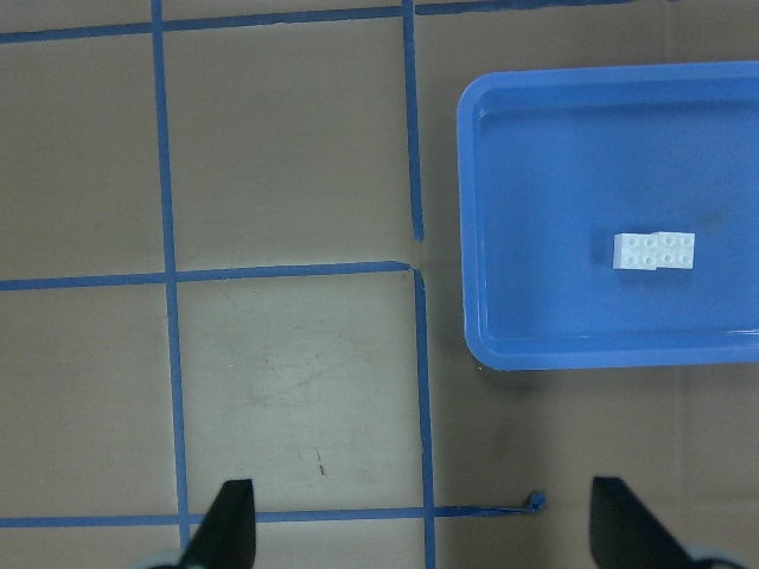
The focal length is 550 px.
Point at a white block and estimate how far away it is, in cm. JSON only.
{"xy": [633, 248], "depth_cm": 49.8}
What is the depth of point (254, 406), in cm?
53.8
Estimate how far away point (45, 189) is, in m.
0.54
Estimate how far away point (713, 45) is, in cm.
51.2
